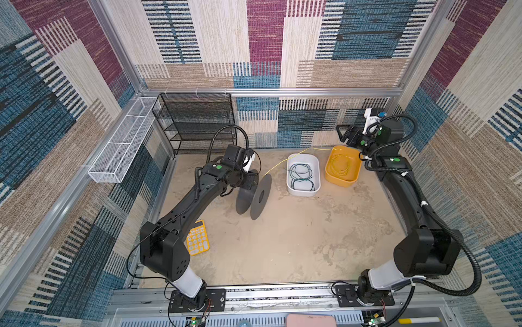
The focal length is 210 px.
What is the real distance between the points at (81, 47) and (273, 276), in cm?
101.6
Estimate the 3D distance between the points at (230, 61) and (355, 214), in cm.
88.9
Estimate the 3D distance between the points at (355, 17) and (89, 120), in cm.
100.7
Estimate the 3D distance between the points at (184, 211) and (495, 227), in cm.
86.5
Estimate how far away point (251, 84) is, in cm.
97.1
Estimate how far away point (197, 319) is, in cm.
70.9
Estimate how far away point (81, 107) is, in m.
0.652
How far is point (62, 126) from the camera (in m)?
0.584
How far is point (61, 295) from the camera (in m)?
0.568
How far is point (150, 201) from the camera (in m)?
1.027
